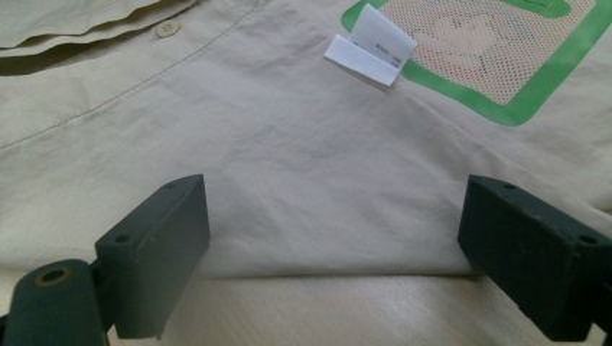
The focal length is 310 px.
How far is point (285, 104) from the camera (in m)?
0.123
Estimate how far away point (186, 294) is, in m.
0.090
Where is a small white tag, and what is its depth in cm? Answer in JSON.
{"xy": [383, 46], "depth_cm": 12.1}
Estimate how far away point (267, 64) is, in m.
0.133
